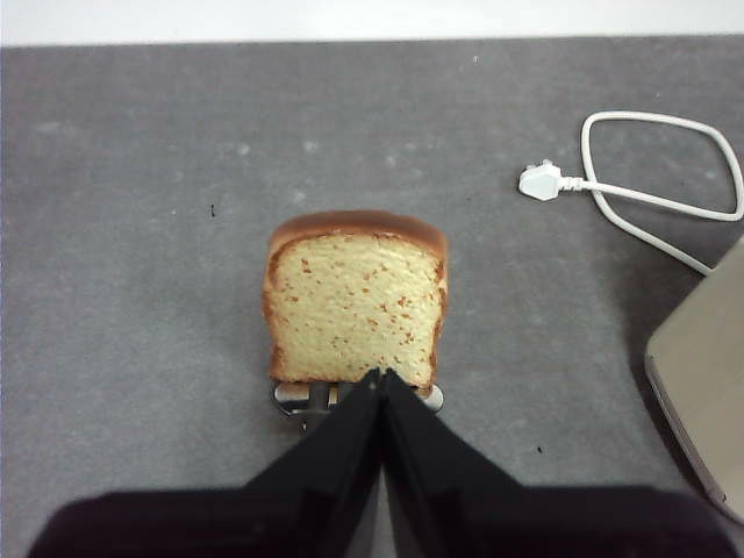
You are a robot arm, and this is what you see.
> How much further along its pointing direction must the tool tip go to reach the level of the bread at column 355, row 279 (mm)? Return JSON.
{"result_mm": 161}
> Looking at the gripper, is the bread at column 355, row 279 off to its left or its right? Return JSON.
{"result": "left"}
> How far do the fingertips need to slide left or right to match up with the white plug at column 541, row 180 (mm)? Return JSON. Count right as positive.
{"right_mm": 150}
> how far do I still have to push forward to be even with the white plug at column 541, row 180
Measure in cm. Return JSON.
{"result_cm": 38}
